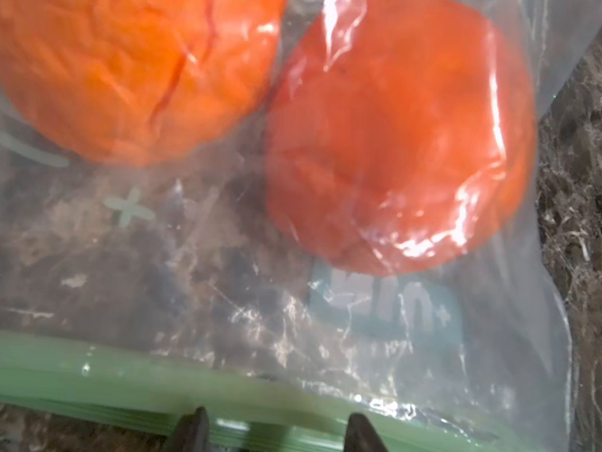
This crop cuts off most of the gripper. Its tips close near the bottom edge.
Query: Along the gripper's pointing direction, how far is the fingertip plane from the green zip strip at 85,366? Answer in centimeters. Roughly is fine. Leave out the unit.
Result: 1
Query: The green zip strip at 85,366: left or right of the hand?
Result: left
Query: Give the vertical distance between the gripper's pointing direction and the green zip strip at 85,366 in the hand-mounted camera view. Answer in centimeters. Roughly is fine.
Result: 1 up
